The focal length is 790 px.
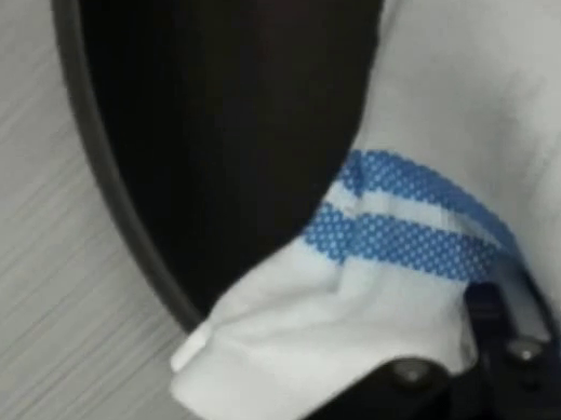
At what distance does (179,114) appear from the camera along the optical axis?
248 millimetres

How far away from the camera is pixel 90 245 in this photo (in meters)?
0.285

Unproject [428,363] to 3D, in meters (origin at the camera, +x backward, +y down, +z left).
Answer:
(-0.119, 0.024, -0.023)

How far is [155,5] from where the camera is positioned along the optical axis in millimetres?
237

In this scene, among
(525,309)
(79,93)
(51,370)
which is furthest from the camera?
(51,370)

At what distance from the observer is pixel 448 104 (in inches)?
6.46

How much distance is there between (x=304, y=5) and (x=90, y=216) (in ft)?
0.336

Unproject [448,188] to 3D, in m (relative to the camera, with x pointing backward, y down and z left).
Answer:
(-0.169, -0.005, -0.036)

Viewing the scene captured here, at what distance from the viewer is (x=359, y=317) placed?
177 millimetres

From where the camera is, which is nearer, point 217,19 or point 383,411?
point 383,411

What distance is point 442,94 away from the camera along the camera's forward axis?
16.4 cm

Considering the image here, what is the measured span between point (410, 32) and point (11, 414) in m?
0.219

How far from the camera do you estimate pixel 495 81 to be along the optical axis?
0.156m

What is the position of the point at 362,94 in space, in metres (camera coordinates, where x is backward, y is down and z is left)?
(-0.253, -0.037, -0.027)

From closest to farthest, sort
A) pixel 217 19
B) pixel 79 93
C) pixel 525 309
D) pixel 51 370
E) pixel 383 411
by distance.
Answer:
1. pixel 383 411
2. pixel 525 309
3. pixel 79 93
4. pixel 217 19
5. pixel 51 370

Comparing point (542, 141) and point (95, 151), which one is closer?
point (542, 141)

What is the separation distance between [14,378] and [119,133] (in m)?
0.122

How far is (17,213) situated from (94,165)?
72 mm

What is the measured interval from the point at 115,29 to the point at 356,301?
106 millimetres

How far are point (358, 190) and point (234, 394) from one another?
5.5cm

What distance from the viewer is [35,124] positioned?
0.273 m

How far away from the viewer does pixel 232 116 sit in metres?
0.256

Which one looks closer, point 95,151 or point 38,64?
point 95,151
